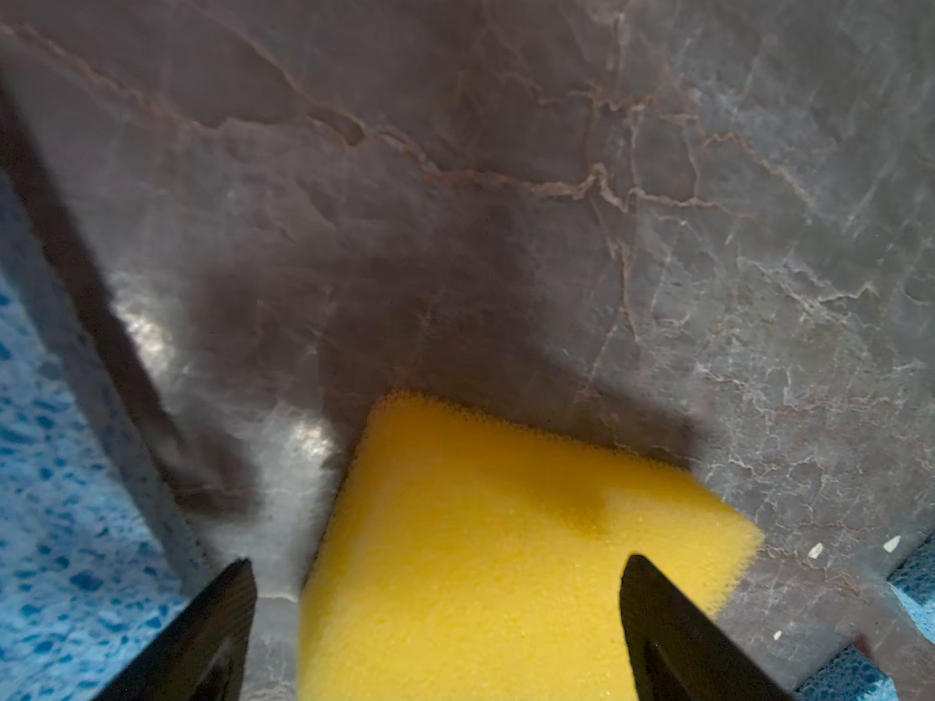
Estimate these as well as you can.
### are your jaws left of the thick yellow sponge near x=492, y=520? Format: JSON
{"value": true}

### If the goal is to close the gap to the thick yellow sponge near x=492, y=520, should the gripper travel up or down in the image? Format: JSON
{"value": "up"}

